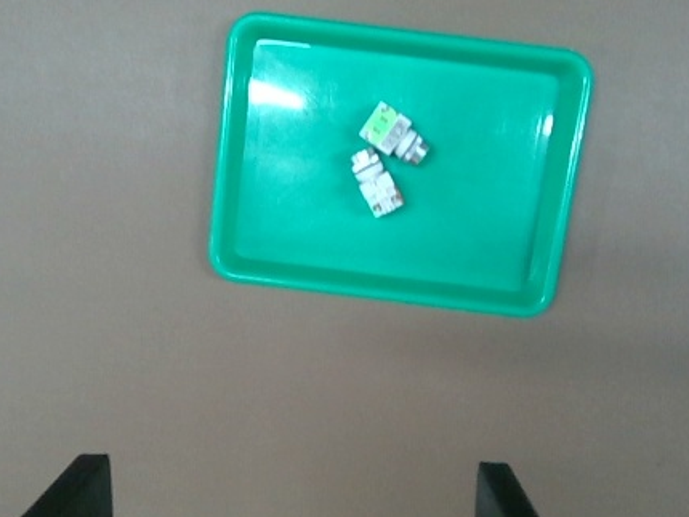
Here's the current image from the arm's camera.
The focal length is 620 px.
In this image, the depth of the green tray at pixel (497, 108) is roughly 593 millimetres.
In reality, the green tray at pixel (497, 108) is 335 millimetres wide.
